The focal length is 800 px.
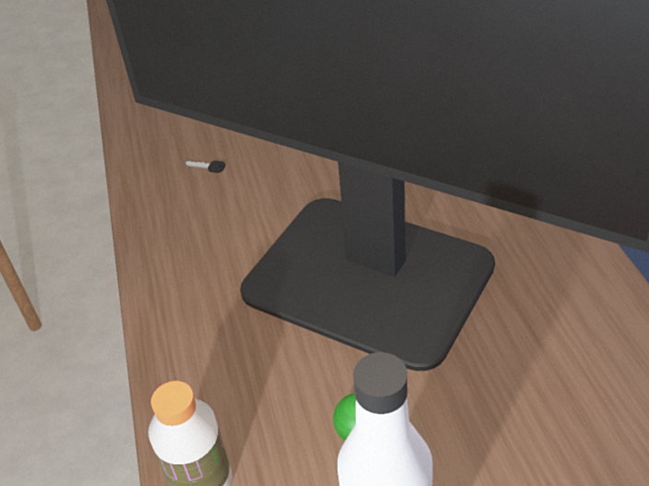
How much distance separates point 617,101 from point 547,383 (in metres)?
0.276

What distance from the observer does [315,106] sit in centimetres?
68.5

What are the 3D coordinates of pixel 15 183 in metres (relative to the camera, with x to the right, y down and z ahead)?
(-0.850, -0.164, 2.224)

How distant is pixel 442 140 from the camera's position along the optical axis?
0.638m

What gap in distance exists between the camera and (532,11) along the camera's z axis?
1.727ft

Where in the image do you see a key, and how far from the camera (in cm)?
[210,166], 96.0 cm

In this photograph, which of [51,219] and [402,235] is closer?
[402,235]

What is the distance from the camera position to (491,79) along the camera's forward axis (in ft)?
1.894

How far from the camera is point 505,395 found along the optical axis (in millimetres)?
700

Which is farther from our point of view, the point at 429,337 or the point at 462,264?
the point at 462,264

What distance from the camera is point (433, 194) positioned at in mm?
897

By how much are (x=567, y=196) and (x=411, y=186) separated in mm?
313

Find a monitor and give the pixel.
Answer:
(427,105)

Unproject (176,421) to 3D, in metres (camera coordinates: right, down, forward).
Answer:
(-0.106, 0.127, 0.579)

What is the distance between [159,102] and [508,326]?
40.0 cm

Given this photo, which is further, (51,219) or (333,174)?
(51,219)

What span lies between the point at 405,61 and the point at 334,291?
266mm

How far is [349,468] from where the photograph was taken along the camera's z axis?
0.492 m

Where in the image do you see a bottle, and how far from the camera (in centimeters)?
[383,441], 46.4 centimeters

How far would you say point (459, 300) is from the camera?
769 millimetres
